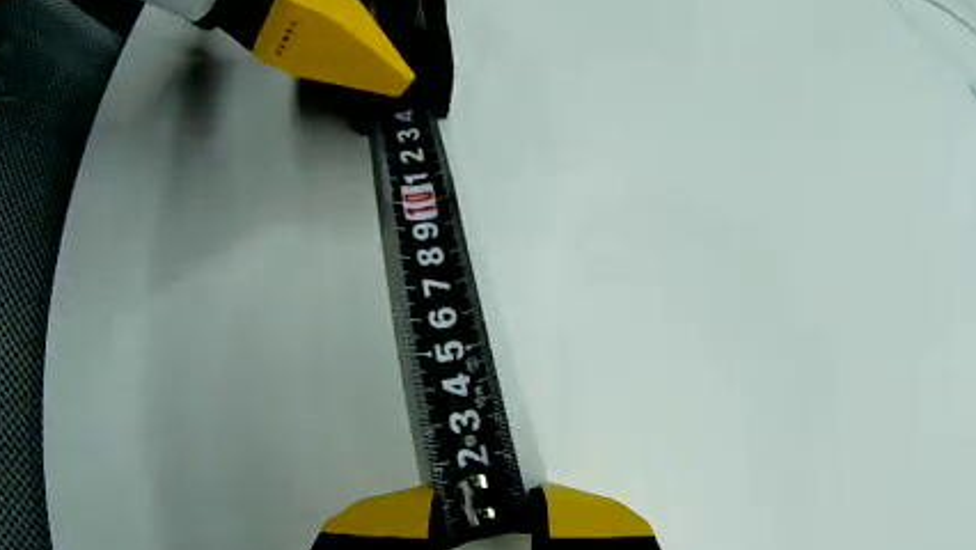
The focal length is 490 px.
[INFO] grip width for the tape measure: 2 cm
